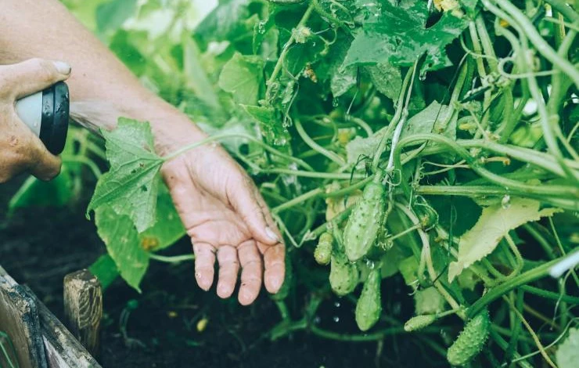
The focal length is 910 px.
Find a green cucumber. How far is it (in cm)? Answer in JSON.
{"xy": [365, 220], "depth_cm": 84.7}
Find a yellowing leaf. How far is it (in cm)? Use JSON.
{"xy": [494, 231], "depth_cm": 87.9}
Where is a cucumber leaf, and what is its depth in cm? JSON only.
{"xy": [130, 174], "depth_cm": 98.4}
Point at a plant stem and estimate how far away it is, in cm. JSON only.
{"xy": [236, 135], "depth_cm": 100.9}
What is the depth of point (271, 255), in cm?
101.9
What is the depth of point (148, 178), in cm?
99.7
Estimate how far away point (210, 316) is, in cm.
122.5
